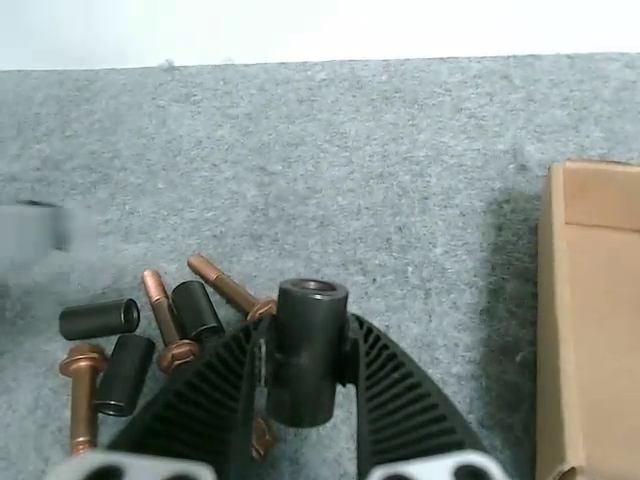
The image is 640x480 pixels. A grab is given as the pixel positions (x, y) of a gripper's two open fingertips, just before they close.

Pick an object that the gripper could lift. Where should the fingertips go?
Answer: [[171, 254], [210, 380]]

